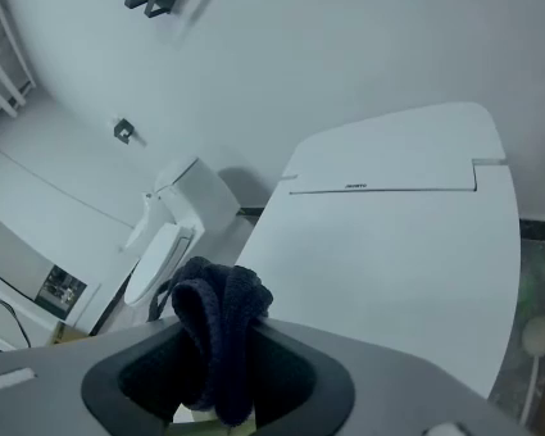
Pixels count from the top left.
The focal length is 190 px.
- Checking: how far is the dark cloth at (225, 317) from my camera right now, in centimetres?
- 8.8 centimetres
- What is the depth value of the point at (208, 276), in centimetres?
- 9.6 centimetres
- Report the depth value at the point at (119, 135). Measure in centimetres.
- 106.9 centimetres
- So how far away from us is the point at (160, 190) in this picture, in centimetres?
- 88.1 centimetres
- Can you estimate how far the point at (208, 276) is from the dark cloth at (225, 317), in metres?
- 0.023 metres
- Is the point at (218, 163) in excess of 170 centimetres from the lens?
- No
